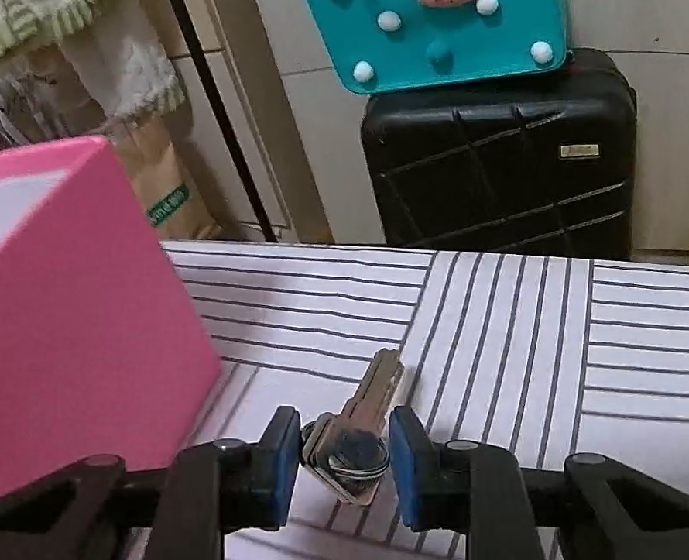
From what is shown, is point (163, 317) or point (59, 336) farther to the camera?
point (163, 317)

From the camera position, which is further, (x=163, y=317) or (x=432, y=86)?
(x=432, y=86)

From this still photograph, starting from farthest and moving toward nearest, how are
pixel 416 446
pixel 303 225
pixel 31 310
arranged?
pixel 303 225
pixel 31 310
pixel 416 446

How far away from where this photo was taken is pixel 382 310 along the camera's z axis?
24.9 centimetres

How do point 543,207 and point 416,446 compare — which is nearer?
point 416,446

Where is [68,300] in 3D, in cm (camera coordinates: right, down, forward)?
(-8.4, 0.6, 16.1)

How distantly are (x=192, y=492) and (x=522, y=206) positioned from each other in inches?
28.17

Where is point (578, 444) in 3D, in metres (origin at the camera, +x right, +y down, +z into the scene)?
(0.079, 0.055, 0.179)

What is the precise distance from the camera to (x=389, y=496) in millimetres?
181

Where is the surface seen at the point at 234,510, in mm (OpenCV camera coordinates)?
(-19, 40, 93)

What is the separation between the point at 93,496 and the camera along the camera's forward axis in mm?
75

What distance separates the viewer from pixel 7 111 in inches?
50.82

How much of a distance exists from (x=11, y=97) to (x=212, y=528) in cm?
157.1

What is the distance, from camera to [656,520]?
0.072m

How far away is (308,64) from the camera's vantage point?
952mm

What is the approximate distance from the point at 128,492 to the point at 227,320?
18.5cm

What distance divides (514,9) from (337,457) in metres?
0.639

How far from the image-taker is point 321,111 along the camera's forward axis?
100.7 cm

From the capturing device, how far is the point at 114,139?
3.540 feet

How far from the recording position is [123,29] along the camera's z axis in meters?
1.046

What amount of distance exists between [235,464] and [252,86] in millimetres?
1181

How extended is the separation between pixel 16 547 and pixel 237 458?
46 millimetres

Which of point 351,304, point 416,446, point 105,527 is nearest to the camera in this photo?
point 105,527
